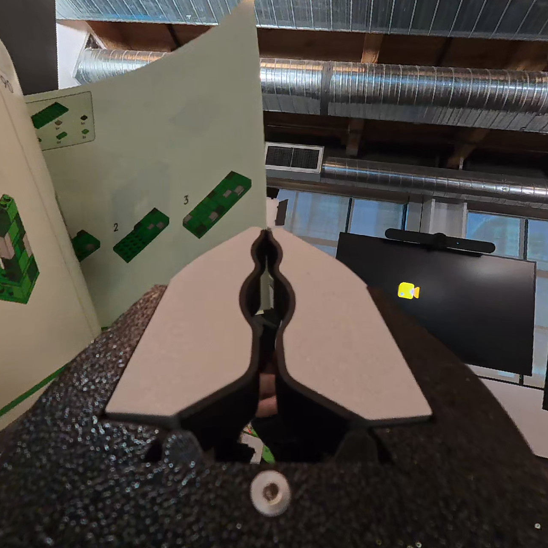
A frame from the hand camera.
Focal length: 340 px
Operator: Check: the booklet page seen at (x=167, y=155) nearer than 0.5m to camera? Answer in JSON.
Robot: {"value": true}
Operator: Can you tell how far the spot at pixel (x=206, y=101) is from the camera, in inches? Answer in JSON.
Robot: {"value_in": 6.4}
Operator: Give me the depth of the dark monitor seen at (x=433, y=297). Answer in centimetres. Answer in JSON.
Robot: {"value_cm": 301.0}
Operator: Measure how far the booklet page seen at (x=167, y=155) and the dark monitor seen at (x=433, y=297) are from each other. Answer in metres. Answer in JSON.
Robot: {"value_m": 3.181}
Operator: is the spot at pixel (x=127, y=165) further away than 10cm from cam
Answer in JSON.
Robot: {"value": true}
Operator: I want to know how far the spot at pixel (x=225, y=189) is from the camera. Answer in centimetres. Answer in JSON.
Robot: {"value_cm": 17.7}
